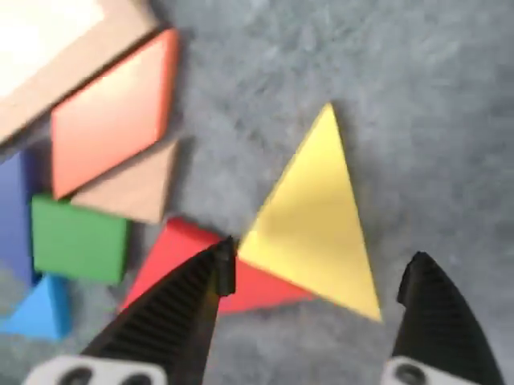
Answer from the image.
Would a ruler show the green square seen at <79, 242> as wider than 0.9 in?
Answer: Yes
